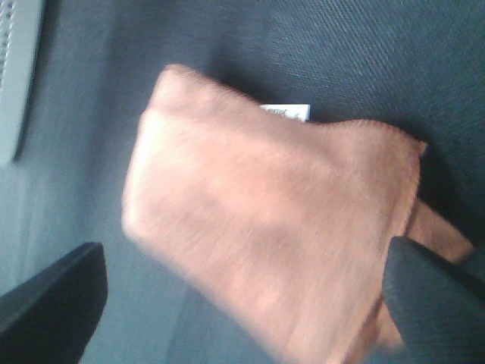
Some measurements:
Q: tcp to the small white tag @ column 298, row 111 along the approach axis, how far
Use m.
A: 0.110
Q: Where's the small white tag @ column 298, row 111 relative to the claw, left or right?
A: right
